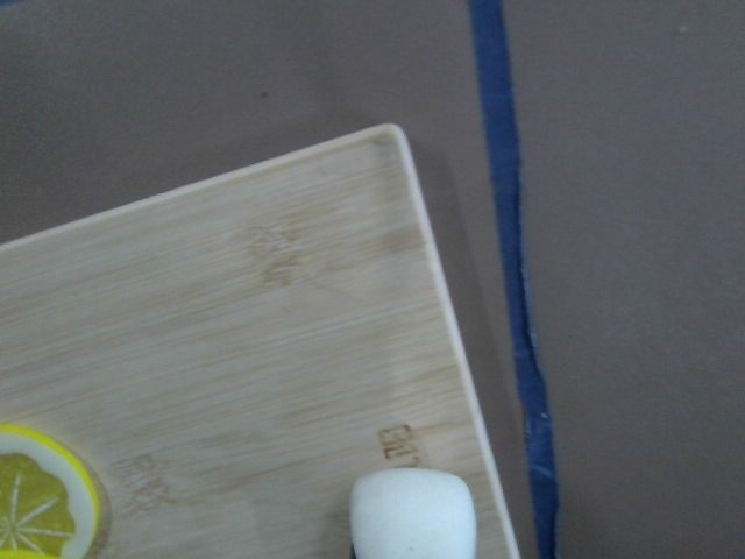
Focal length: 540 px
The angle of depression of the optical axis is 79 degrees.
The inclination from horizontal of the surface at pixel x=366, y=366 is 1 degree.
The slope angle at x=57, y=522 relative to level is 1 degree.
